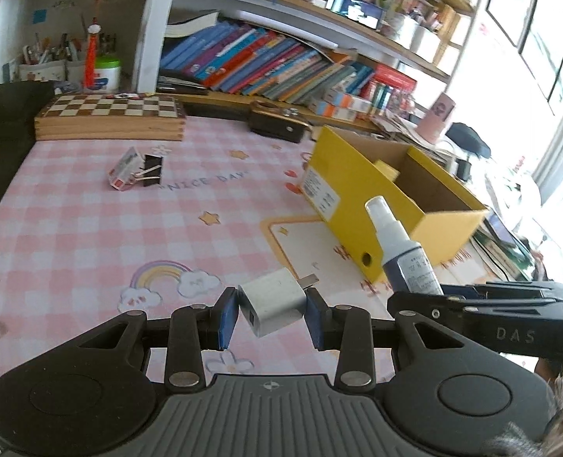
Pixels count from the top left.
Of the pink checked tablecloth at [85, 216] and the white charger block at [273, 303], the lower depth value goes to the white charger block.
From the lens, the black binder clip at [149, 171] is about 36 cm away.
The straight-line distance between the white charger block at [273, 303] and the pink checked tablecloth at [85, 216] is 28 cm.
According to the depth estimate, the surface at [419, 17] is 65 cm from the camera.
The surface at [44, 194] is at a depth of 29 cm.
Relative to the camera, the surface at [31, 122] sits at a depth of 35 cm.
